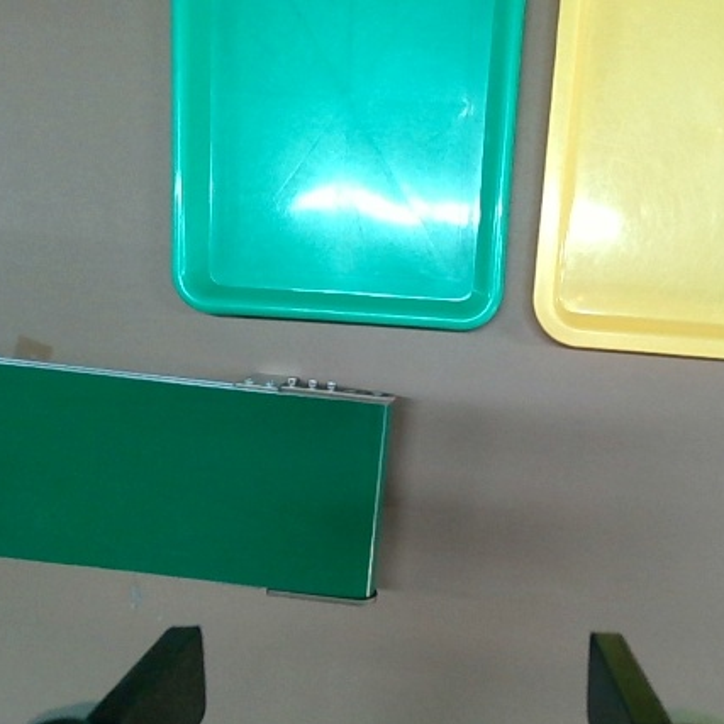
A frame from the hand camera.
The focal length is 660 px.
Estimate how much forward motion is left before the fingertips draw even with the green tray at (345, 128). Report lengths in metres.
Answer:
Something like 0.367 m.
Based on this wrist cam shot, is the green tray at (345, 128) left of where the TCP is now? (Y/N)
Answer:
Y
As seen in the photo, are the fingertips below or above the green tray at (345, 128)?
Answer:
In the photo, the fingertips are below the green tray at (345, 128).
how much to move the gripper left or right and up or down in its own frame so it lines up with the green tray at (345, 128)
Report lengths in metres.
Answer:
It's 0.062 m left and 0.235 m up.
